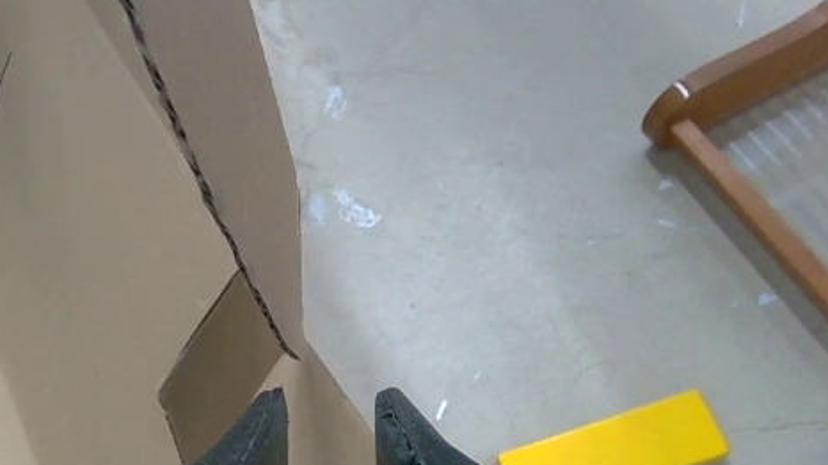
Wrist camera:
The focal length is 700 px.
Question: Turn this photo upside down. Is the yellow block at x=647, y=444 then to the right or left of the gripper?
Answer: Left

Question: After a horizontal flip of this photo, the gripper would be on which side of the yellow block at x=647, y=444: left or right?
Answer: Right

